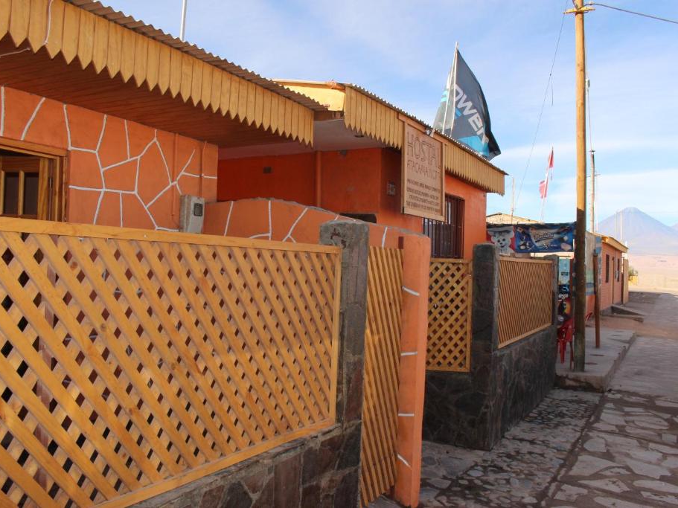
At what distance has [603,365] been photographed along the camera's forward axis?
10.6 metres

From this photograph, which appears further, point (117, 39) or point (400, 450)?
point (400, 450)

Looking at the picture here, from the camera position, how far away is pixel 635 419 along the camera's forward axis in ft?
24.9

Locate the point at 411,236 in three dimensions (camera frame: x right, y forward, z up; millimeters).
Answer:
(592, 4770, 140)

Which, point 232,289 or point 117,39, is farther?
point 117,39

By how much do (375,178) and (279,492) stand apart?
5.34 meters

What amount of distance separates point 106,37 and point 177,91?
0.67 meters

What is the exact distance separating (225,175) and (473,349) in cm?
482

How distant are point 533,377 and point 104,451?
6.93 metres

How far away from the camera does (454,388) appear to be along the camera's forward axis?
6.41 metres

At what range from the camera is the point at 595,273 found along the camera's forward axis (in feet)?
38.1

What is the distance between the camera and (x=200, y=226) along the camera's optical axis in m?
6.16

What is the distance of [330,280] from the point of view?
149 inches

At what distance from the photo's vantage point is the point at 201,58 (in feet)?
15.3

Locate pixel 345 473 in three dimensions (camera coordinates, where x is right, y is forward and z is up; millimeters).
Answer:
(45, 3879, -1461)

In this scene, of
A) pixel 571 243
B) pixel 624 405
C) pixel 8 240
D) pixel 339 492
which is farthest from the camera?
pixel 571 243

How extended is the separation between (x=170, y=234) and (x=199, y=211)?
366 centimetres

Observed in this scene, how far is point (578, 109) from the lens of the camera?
33.2 ft

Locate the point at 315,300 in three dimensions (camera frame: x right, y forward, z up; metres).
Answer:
(-0.15, 3.66, -0.29)

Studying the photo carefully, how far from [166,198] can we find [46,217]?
1194 millimetres

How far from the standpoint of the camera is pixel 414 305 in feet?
15.6

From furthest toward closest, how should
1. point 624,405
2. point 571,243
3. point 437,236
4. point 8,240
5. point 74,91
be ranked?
point 571,243 > point 437,236 > point 624,405 > point 74,91 > point 8,240

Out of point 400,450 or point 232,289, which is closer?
point 232,289
